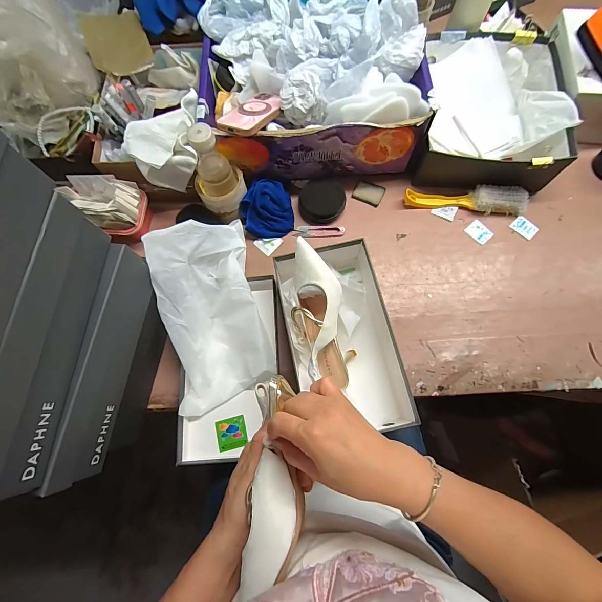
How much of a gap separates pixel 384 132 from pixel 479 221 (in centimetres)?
25.9

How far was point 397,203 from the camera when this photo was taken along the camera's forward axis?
2.024 ft

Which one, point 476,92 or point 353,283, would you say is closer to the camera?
point 353,283

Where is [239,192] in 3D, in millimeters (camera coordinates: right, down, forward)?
(-115, -203, 563)

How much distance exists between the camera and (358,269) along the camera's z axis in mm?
563

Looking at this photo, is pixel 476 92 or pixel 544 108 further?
pixel 476 92

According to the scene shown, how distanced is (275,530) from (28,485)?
255 mm

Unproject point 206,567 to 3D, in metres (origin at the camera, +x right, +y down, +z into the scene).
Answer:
(-0.091, 0.256, 0.288)

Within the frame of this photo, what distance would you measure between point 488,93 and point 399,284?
1.437 feet

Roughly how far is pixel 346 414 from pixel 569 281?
1.767 ft

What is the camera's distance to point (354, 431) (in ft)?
0.88

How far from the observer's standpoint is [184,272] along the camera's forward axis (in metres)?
0.48

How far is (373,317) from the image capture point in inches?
21.26

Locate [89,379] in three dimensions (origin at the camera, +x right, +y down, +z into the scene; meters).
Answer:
(-0.259, 0.096, 0.368)

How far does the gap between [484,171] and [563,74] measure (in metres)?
0.23

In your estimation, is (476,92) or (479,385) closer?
(479,385)

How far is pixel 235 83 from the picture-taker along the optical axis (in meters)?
0.56

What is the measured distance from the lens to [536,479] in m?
0.96

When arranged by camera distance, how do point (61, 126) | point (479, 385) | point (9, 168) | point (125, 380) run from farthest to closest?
point (61, 126)
point (479, 385)
point (125, 380)
point (9, 168)

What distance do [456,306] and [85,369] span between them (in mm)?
581

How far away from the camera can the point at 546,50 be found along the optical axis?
599 mm

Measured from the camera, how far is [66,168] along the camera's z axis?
54.8cm

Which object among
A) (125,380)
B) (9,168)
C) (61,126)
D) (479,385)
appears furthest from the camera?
(61,126)
